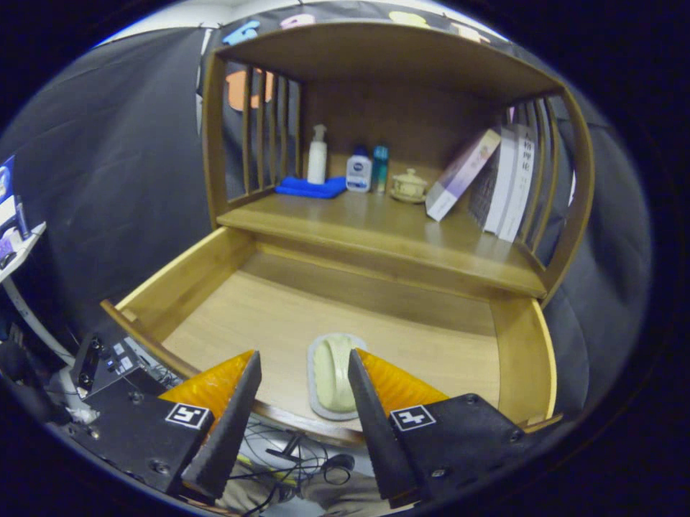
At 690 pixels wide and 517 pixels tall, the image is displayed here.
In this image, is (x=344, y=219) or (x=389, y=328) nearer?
(x=389, y=328)

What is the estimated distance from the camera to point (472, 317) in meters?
0.345

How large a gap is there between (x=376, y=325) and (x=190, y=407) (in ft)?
0.975

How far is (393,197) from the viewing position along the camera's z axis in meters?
0.526

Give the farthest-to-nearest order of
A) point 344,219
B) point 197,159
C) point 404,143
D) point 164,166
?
point 197,159
point 164,166
point 404,143
point 344,219

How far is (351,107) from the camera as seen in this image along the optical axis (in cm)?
47.6

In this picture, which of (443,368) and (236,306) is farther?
(236,306)

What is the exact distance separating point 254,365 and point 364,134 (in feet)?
1.973

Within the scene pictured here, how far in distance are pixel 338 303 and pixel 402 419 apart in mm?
306

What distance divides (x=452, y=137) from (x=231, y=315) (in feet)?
2.093

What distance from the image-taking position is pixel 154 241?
2.923 feet

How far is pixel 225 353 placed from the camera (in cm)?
24.8

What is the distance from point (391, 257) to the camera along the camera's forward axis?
28.2 cm

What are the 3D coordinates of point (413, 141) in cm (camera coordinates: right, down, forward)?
(18.1, -32.8, 48.5)

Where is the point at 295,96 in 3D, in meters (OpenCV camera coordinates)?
(-0.111, -0.513, 0.469)

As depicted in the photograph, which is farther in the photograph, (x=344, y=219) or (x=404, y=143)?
(x=404, y=143)

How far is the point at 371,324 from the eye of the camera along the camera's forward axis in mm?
330

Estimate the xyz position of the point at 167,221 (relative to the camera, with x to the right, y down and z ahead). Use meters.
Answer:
(-0.899, -0.228, 0.919)

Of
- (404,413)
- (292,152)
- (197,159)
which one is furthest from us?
(197,159)

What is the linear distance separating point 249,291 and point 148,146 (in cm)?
105.7

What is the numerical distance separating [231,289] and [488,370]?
17.59 inches

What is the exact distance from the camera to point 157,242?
0.907m

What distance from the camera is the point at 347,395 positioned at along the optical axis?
0.199 metres
